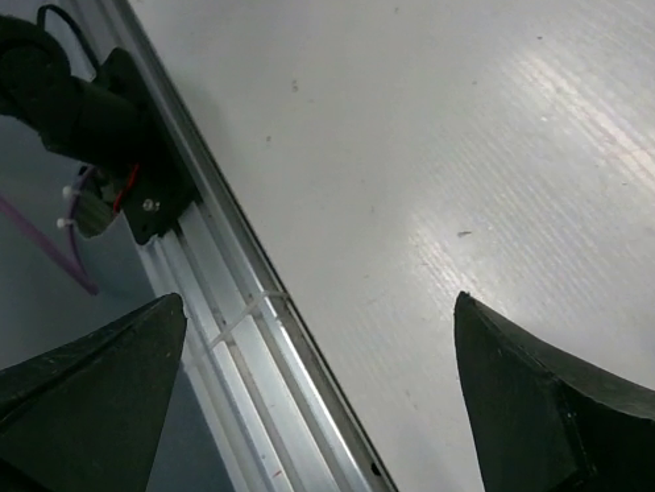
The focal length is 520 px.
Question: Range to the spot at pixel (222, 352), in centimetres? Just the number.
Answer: 35.3

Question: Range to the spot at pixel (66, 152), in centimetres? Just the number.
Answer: 39.0

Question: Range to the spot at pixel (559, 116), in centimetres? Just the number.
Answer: 24.9

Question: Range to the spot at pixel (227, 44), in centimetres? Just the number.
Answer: 40.8

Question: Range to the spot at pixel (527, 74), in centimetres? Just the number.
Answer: 26.1

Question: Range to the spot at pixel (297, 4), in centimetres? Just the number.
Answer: 36.8

